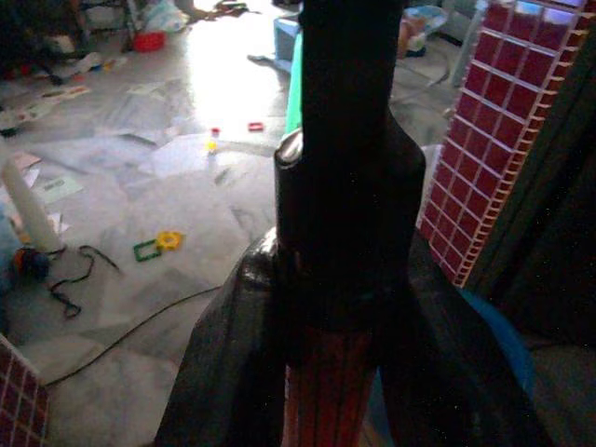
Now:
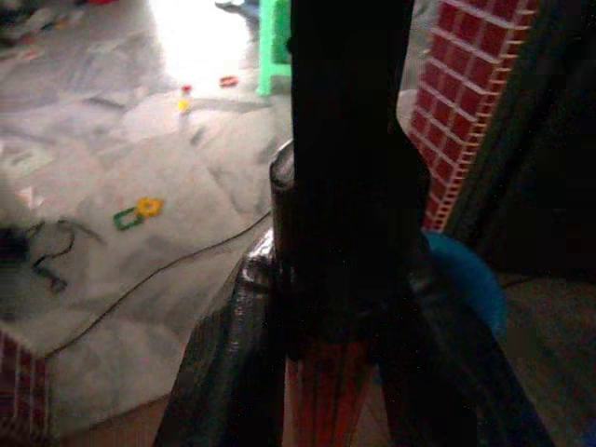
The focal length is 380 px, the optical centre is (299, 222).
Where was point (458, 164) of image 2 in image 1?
[483, 219]
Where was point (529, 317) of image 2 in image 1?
[554, 385]
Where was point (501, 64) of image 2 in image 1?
[530, 125]
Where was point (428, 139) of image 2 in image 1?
[453, 192]
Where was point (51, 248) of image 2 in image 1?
[70, 273]
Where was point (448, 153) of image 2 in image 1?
[473, 208]
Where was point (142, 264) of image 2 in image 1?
[157, 296]
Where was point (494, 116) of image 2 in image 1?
[521, 175]
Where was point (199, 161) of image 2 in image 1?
[222, 200]
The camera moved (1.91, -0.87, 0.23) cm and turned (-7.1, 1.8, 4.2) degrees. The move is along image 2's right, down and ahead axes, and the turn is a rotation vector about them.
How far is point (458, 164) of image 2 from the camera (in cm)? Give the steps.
In image 1: (483, 219)
Lens distortion: small
With the camera's turn undone = (483, 219) rotated by (7.1, -1.8, -4.2) degrees = (468, 159)
Shift in x = 468 - 458 = 10 px
Pixels from centre = 468 - 299 = 169 px
Depth = (focal length × move right - pixels from centre × move ahead) / shift = (380 × 1.91 - 169 × 0.23) / 10 = (725.8 - 38.87) / 10 = 686.93 / 10 = 68.7 cm
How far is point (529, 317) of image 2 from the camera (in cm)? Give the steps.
In image 1: (554, 385)
Lens distortion: small
With the camera's turn undone = (554, 385) rotated by (7.1, -1.8, -4.2) degrees = (536, 312)
Shift in x = 536 - 529 = 7 px, too small to triangulate
Depth by eye ≈ 87.5 cm
